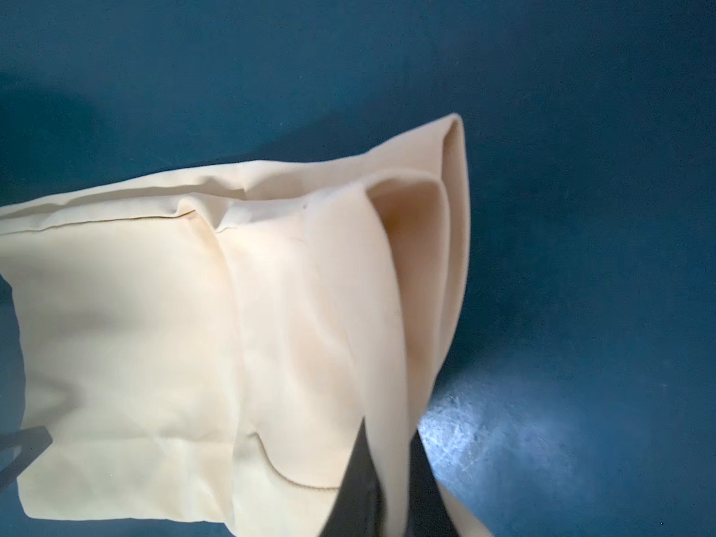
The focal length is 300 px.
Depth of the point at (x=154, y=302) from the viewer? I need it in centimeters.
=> It's roughly 23.4 cm from the lens.
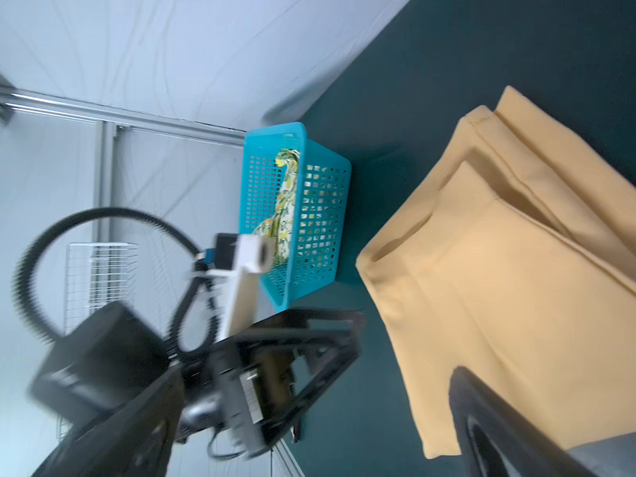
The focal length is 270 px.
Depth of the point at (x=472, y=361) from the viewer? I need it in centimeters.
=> It's roughly 25.0 cm from the lens.
